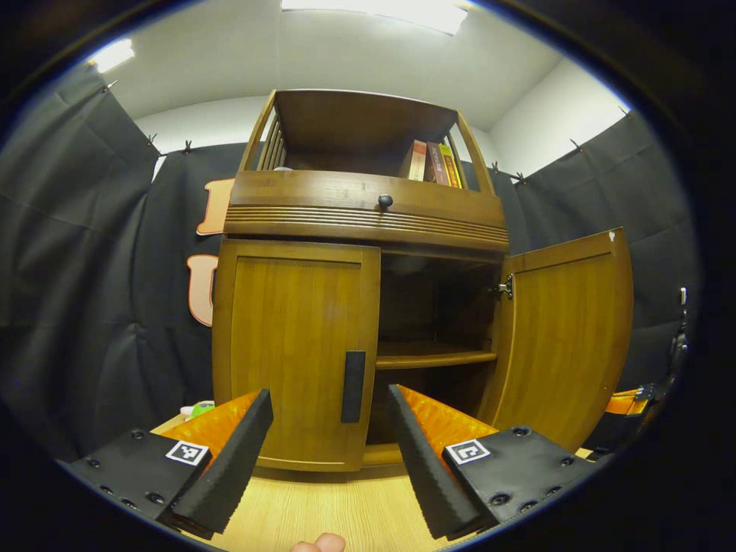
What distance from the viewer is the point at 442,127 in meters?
0.709

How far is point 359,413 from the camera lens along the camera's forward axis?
1.117 feet

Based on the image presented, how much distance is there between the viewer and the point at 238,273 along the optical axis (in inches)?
14.68

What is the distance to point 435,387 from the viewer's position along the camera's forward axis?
69.5 centimetres

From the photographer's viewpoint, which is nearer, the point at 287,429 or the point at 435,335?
the point at 287,429

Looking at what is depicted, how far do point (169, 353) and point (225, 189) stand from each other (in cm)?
89.8

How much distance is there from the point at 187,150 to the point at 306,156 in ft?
2.568

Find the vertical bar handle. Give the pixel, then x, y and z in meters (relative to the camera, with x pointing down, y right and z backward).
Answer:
[353, 386], at (0.196, -0.018, -0.349)

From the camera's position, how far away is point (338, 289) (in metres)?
0.405

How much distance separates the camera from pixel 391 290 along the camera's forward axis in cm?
75.1

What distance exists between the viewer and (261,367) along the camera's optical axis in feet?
1.163

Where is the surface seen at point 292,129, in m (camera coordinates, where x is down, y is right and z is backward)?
(-0.626, -0.254, -0.735)

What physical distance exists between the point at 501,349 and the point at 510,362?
4.2 centimetres

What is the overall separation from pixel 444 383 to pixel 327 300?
502mm

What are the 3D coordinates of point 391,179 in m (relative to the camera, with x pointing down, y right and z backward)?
(-0.219, 0.053, -0.461)

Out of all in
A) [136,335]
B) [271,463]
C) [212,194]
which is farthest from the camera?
[212,194]

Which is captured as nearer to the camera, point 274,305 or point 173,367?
point 274,305

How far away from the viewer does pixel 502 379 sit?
1.319 feet
